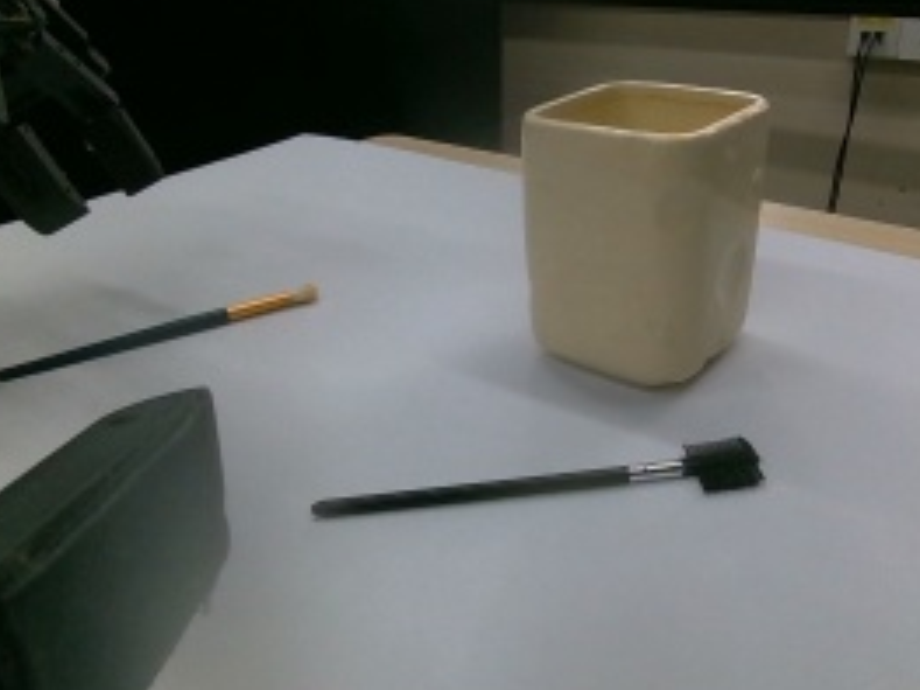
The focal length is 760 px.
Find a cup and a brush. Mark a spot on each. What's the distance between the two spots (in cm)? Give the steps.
Cup: at (641, 148), depth ~ 27.1 cm
Brush: at (718, 460), depth ~ 28.0 cm
Offset in the image plane ~ 11.6 cm
Depth offset = 28.0 - 27.1 = 0.9 cm
Distance = sqrt(offset in the image plane**2 + depth offset**2) = sqrt(11.6**2 + 0.9**2) = 11.6 cm
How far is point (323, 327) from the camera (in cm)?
39.2
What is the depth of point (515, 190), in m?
0.566
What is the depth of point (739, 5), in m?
1.119
